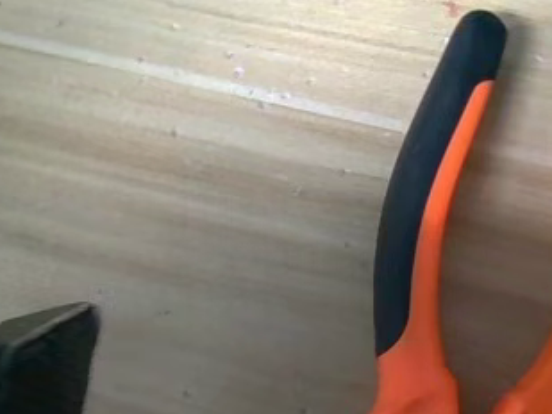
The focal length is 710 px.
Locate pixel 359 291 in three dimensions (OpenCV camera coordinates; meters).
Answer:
(0.018, 0.018, 0.146)

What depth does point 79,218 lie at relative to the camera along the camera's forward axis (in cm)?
15.7

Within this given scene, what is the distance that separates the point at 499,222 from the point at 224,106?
65mm

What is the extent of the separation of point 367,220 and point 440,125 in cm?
2.5

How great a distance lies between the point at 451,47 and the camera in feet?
0.479

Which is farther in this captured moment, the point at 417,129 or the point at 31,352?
the point at 417,129

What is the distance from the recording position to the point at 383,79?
159 mm

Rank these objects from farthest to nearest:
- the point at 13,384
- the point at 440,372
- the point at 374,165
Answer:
1. the point at 374,165
2. the point at 440,372
3. the point at 13,384

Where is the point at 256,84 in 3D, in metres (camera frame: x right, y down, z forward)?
(-0.004, -0.027, 0.161)

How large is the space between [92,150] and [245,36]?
4.3cm

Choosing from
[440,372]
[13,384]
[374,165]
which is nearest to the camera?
[13,384]

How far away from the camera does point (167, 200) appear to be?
15.6 cm

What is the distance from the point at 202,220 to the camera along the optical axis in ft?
0.505

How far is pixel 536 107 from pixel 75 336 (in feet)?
0.360

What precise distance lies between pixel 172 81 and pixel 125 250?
0.040 metres

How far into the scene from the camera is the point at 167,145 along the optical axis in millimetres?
160

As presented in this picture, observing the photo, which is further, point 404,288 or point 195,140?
point 195,140

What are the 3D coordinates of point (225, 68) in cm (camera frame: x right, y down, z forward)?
(-1.1, -3.1, 16.3)

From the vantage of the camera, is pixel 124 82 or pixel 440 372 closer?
pixel 440 372

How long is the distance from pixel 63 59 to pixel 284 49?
52mm

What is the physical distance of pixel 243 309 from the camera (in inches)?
5.80

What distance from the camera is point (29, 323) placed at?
0.086 meters

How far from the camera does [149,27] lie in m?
0.169
